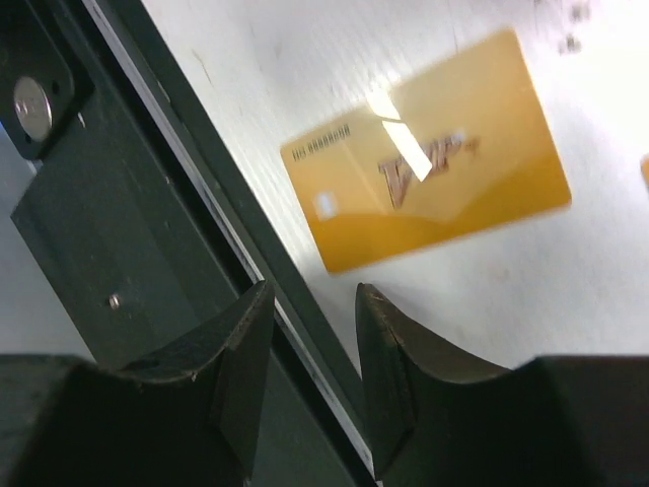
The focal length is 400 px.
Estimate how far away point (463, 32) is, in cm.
11.4
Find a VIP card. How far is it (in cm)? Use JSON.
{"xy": [425, 193], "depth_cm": 13.1}
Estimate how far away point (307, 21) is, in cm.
13.5
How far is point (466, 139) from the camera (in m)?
0.12
